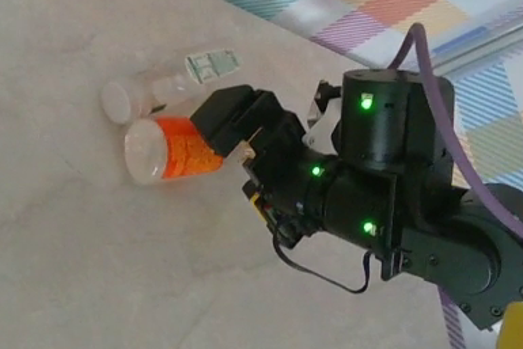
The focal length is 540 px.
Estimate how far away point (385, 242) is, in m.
0.345
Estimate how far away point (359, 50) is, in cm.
85.6
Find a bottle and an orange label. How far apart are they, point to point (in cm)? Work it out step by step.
Bottle: pixel (144, 94), depth ≈ 47.5 cm
Orange label: pixel (189, 155), depth ≈ 46.6 cm
Offset in the image plane ≈ 6.7 cm
Depth offset = 47.5 - 46.6 = 0.9 cm
Total distance = sqrt(offset in the image plane^2 + depth offset^2) = sqrt(6.7^2 + 0.9^2) = 6.8 cm
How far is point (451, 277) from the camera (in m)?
0.310
